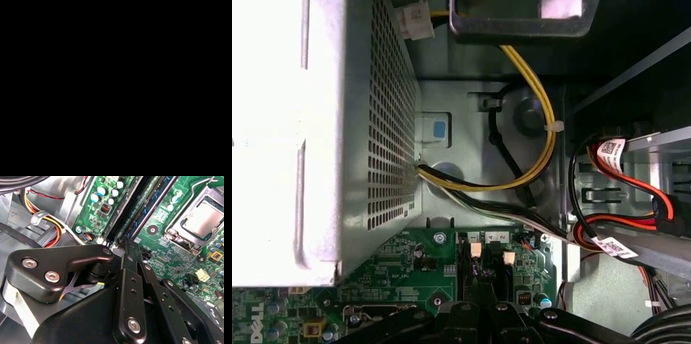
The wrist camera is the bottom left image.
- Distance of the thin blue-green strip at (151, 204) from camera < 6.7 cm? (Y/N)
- N.
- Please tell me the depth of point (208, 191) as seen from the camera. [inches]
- In camera coordinates, point (208, 191) has a depth of 5.9 in.
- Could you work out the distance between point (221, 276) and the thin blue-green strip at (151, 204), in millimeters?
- From point (221, 276) to the thin blue-green strip at (151, 204) it is 136 mm.
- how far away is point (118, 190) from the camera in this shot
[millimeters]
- In camera coordinates, point (118, 190) has a depth of 152 mm.
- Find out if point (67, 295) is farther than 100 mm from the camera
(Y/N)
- Y.
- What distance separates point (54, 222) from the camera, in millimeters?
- Relative to the camera, point (54, 222) sits at a depth of 165 mm.
